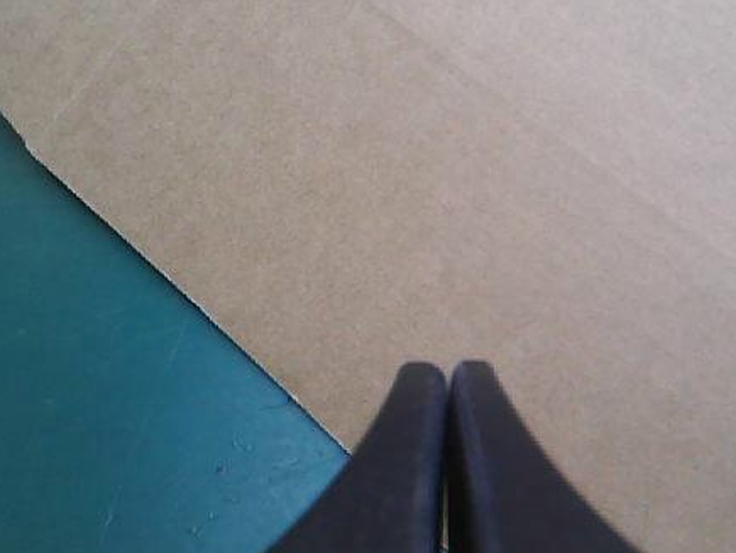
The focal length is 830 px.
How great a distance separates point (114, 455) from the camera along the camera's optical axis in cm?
22.9

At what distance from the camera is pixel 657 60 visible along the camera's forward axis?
238mm

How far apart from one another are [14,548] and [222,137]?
12.1cm

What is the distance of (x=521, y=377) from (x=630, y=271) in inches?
1.63

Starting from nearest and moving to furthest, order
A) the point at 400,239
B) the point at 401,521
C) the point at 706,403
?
the point at 401,521
the point at 706,403
the point at 400,239

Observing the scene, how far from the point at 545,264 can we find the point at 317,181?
71 mm

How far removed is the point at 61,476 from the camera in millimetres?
228

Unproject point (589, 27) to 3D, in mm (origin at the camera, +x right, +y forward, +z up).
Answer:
(67, 245, 75)

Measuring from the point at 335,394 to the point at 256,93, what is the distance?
0.096 m

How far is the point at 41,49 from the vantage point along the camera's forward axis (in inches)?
10.96

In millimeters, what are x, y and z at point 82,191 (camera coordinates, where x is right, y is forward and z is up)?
(-87, 265, 26)

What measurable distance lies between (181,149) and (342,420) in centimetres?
9.7

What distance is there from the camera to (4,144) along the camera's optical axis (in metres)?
0.271

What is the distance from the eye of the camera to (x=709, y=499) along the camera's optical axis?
0.669 feet

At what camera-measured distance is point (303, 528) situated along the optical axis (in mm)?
81

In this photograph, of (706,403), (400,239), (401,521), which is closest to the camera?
(401,521)

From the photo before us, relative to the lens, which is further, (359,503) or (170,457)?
(170,457)

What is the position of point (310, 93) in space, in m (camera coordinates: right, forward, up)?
(-0.018, 0.254, 0.056)

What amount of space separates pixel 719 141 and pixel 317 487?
145mm

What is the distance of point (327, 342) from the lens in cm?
23.3

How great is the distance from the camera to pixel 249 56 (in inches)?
10.31

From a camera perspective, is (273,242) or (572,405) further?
(273,242)

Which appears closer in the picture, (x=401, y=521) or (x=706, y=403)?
(x=401, y=521)
